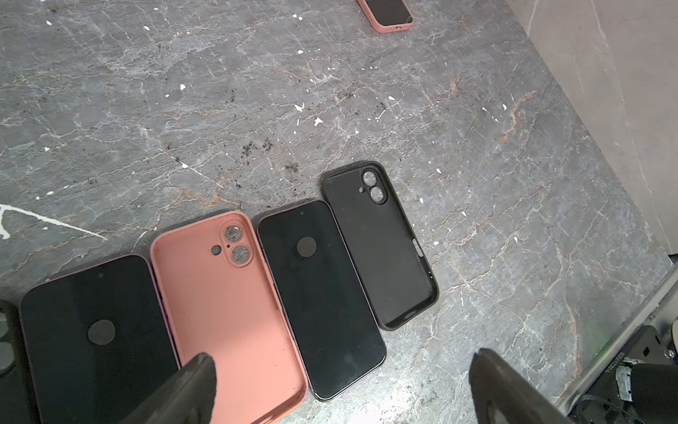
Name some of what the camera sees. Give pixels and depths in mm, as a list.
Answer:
- empty pink case (226, 334): 226 mm

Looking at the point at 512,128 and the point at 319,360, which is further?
the point at 512,128

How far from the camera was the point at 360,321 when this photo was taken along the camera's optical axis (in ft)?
0.864

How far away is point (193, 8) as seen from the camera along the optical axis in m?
0.315

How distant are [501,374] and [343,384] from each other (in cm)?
18.9

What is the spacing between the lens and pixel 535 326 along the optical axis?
0.329 m

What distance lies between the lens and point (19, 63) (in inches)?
9.51

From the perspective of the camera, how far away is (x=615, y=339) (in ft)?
1.195

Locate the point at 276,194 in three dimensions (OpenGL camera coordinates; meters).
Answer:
(-0.058, 0.016, -0.278)

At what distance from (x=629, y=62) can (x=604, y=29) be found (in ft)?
0.233

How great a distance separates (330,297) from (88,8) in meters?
0.336

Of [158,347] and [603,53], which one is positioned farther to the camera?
[603,53]

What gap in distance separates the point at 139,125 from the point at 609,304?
1.885 feet

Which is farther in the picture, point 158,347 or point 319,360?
point 319,360

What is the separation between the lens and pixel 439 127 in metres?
0.383

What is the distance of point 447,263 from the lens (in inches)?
12.48

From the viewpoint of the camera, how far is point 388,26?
404 millimetres

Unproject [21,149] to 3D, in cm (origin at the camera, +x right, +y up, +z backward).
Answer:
(-23.5, 4.3, -22.3)
